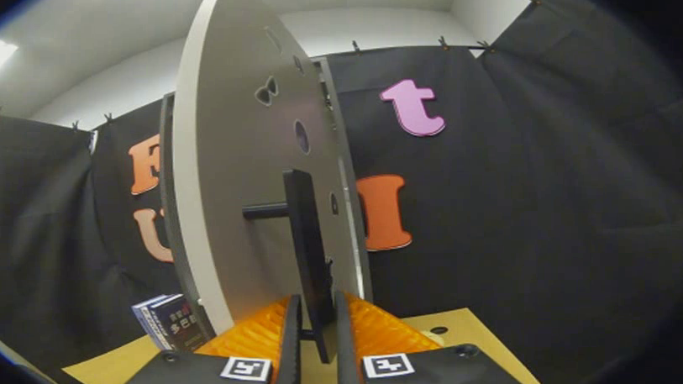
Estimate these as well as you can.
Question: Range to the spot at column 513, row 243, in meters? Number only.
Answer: 0.728

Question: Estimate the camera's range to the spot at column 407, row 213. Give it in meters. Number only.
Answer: 0.765

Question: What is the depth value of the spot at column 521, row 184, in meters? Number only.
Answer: 0.744

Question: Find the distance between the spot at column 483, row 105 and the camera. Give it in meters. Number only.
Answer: 0.782

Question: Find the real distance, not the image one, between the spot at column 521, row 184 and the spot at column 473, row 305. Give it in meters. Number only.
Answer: 0.455

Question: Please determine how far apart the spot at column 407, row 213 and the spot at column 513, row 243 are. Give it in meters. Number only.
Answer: 0.371

